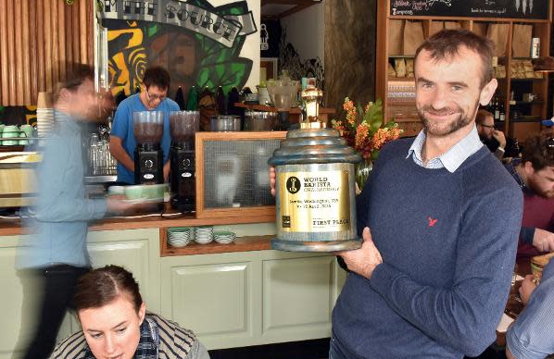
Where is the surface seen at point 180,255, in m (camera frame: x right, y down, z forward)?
(-0.56, 0.44, 3.79)

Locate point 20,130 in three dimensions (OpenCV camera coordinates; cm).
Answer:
(-153, -29, 393)

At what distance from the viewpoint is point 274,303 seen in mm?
4011

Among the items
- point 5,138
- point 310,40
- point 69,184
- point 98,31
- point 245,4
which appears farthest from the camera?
point 310,40

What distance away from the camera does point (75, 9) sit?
4.29 metres

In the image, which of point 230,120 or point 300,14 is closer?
point 230,120

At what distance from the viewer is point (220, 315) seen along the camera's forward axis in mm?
3920

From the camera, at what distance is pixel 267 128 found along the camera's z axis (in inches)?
154

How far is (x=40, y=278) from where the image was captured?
10.3 ft

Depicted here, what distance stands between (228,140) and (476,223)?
2.39 meters

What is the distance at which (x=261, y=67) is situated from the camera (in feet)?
41.7

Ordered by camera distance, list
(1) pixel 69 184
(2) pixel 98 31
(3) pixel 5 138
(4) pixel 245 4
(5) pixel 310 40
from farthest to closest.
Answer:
1. (5) pixel 310 40
2. (4) pixel 245 4
3. (2) pixel 98 31
4. (3) pixel 5 138
5. (1) pixel 69 184

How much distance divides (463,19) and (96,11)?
5531 mm

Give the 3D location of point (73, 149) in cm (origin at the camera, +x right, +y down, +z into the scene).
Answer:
(-94, -14, 305)

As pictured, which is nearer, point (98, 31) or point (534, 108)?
point (98, 31)

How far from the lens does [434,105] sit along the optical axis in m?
1.56

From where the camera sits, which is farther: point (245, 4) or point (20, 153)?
point (245, 4)

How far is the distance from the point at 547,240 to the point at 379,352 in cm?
176

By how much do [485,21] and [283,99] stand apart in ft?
18.0

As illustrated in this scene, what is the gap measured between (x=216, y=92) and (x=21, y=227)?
503 centimetres

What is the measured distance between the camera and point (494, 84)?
5.22 ft

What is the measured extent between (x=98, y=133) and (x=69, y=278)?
5.63 feet

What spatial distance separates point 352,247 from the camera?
1613mm
